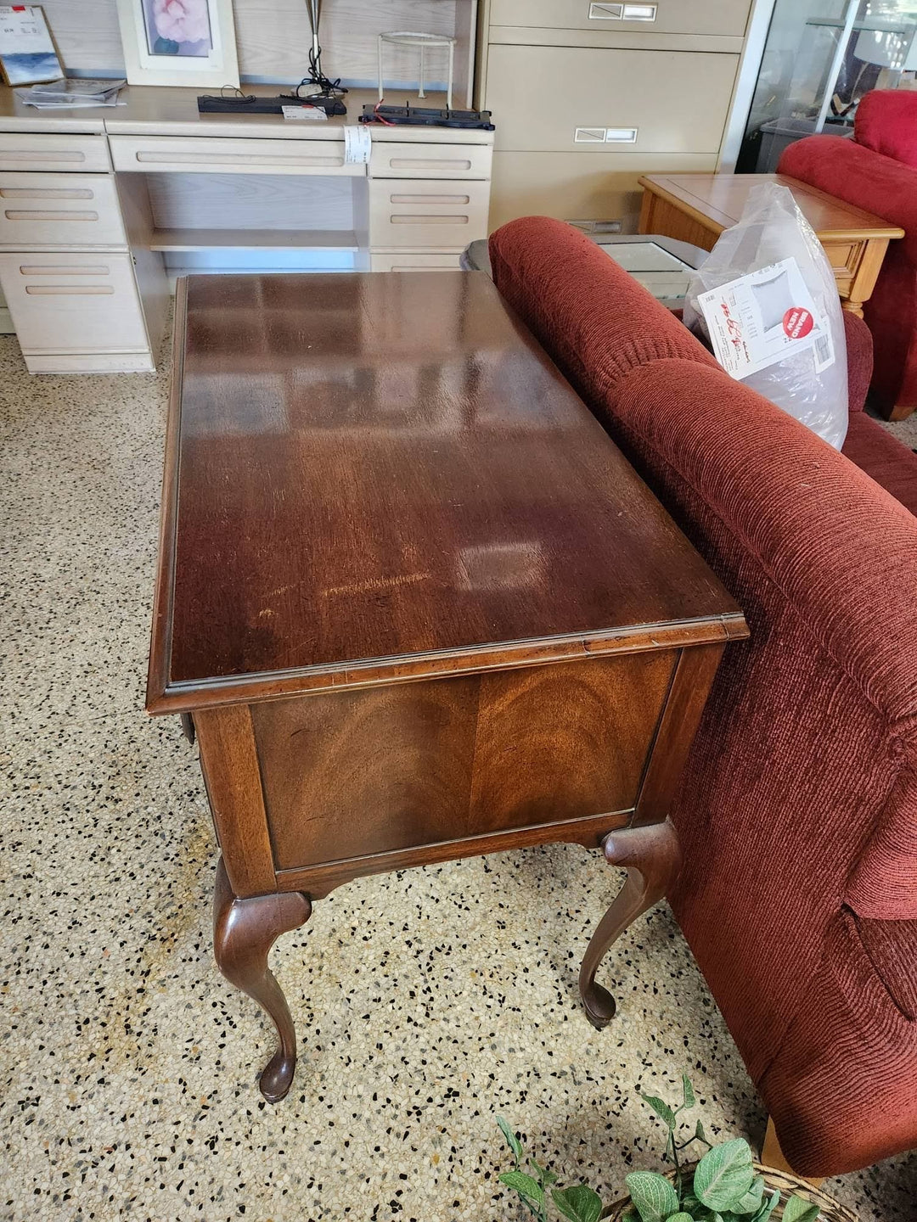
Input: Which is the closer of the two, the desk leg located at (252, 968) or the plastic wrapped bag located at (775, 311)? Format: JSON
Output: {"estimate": "desk leg"}
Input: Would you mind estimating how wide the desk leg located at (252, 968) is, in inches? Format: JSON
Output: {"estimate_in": 5}
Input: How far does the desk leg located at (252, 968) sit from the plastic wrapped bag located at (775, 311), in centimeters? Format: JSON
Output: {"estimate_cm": 135}
